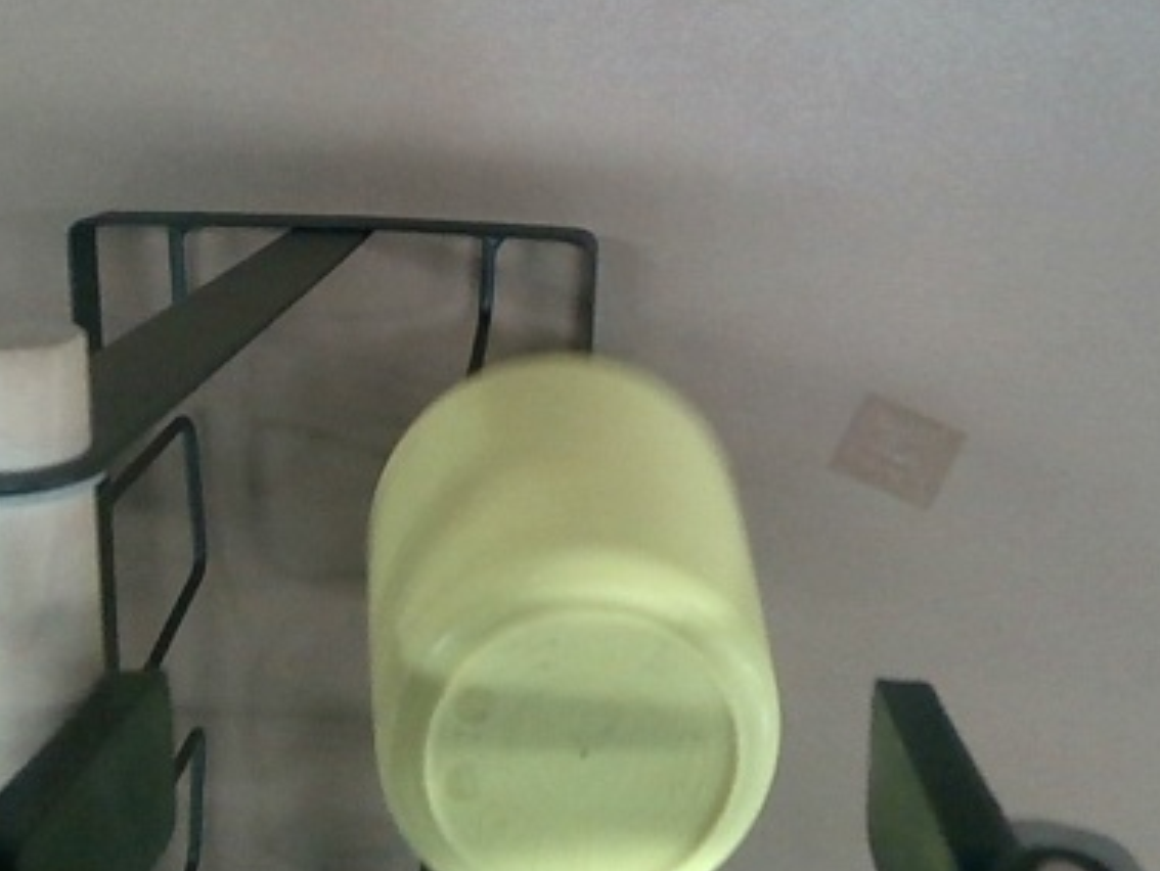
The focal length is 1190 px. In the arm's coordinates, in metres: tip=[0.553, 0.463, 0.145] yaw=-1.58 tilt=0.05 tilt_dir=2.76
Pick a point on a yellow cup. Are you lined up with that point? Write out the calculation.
Yellow cup: at (575, 676)
Spot straight below the gripper: (534, 706)
Offset right in the picture ≈ 0.006 m
Offset up in the picture ≈ 0.007 m
Picture right, in the arm's axes = (cos(yaw), sin(yaw)) = (cos(-1.58), sin(-1.58)) = (-0.009, -1.000)
Picture up, in the arm's axes = (-sin(yaw), cos(yaw)) = (1.000, -0.009)
Move = offset right * picture right + offset up * picture up = 0.006 * (-0.009, -1.000) + 0.007 * (1.000, -0.009) = (0.007, -0.006) m
New position = tip + move = (0.553, 0.463) + (0.007, -0.006) = (0.560, 0.457) m
Distance to move = sqrt(0.007^2 + (-0.006)^2) = 0.009 m
Lined up (within 0.02 m)? 0.009 < 0.02, so yes
